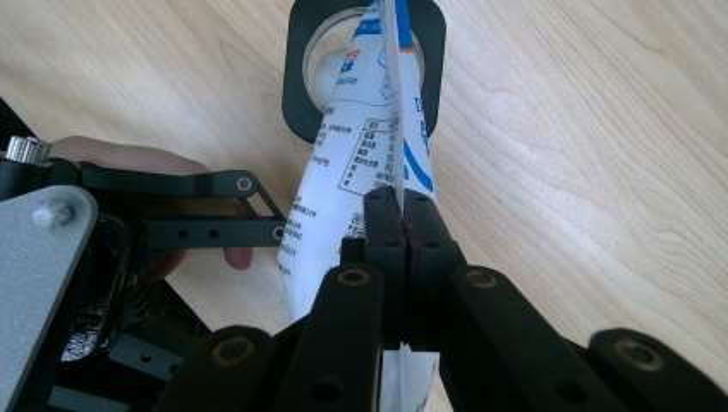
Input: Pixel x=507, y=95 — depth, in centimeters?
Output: 25.4 centimeters
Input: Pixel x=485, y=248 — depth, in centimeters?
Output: 26.0 centimeters
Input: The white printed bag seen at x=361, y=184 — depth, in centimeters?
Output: 12.1 centimeters
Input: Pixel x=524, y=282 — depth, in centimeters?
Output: 26.2 centimeters
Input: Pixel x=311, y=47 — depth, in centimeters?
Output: 17.5 centimeters
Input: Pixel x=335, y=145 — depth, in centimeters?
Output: 12.8 centimeters
